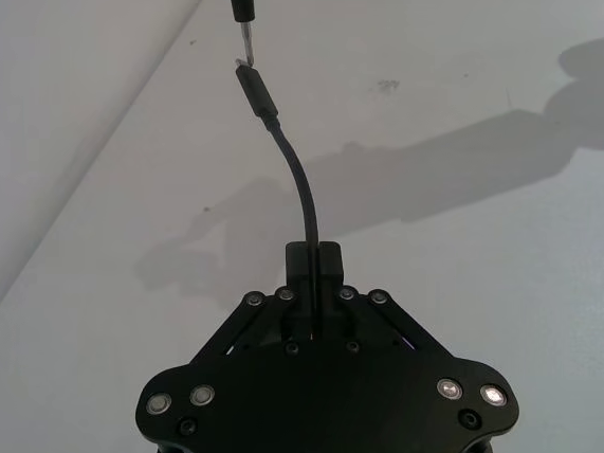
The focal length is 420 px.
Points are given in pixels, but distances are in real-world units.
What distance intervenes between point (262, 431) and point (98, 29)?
533 mm

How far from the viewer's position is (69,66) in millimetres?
456

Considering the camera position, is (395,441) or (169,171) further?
(169,171)

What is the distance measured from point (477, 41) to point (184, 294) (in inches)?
12.75

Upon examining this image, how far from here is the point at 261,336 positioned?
0.137 metres

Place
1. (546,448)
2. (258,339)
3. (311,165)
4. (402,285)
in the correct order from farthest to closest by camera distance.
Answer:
(311,165), (402,285), (546,448), (258,339)

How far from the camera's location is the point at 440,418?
0.315 ft

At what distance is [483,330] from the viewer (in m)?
0.239

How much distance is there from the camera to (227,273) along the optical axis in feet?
1.028

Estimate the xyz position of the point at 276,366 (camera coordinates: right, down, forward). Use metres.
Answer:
(-0.007, 0.037, 0.110)

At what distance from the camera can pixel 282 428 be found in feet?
0.309

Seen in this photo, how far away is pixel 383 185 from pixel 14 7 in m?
0.392

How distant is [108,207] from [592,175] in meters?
0.395

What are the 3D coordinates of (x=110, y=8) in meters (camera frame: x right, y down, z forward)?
(-0.230, -0.262, 0.493)

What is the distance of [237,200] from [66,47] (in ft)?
0.940

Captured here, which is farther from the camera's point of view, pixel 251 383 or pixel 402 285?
pixel 402 285

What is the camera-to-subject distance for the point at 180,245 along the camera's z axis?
1.128 ft

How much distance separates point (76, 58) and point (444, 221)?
1.434ft

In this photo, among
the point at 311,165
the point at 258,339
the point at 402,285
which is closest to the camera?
the point at 258,339

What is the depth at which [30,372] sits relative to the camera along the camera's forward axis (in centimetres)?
32.0

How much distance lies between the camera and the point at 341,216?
309 millimetres

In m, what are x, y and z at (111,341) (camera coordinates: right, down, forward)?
(-0.146, 0.088, 0.317)
